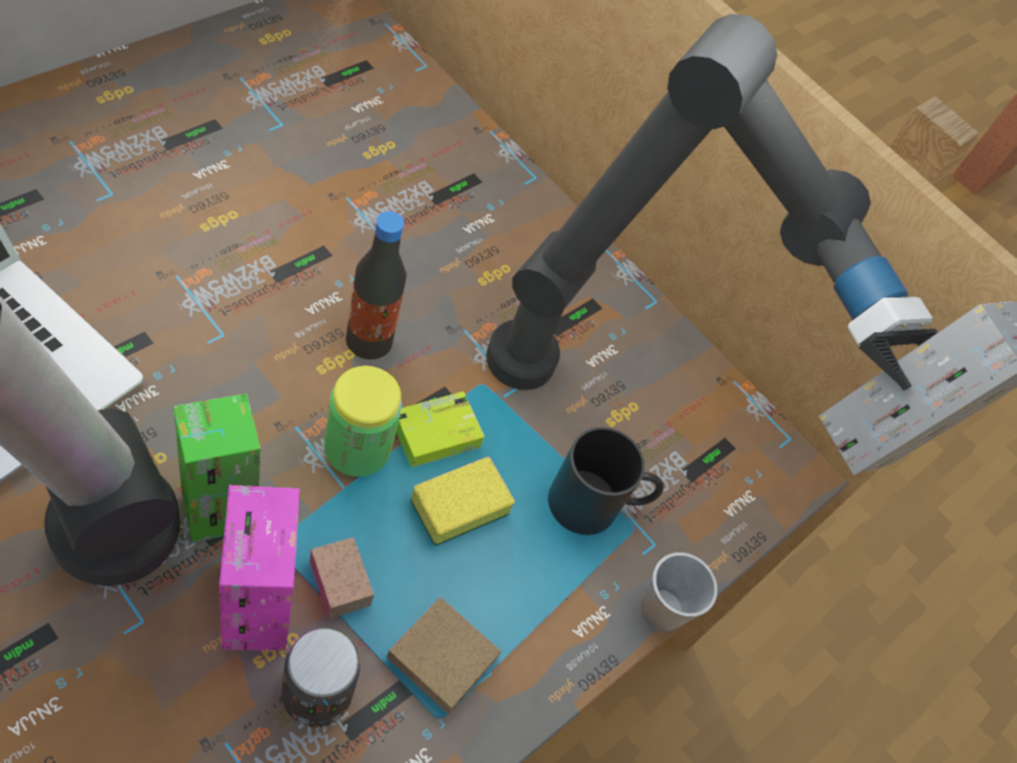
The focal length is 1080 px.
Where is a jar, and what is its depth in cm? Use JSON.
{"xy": [320, 678], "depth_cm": 103.0}
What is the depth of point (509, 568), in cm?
124.4
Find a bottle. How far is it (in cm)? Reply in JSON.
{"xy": [377, 291], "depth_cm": 124.3}
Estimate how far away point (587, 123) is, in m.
1.54
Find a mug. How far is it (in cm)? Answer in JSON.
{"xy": [604, 471], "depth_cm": 131.5}
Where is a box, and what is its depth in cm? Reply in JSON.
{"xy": [935, 392], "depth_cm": 101.9}
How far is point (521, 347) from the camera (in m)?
1.34
